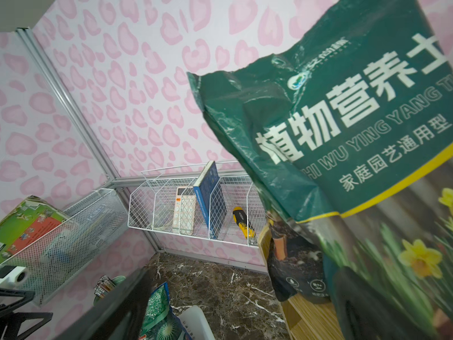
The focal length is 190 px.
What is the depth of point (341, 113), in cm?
15.4
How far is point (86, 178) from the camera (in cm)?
77.2
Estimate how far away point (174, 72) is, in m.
0.512
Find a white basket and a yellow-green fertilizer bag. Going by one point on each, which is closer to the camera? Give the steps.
White basket: at (61, 253), depth ≈ 61.8 cm
Yellow-green fertilizer bag: at (348, 125), depth ≈ 15.3 cm
Comparison: 15.3 < 61.8
Closer to the camera: yellow-green fertilizer bag
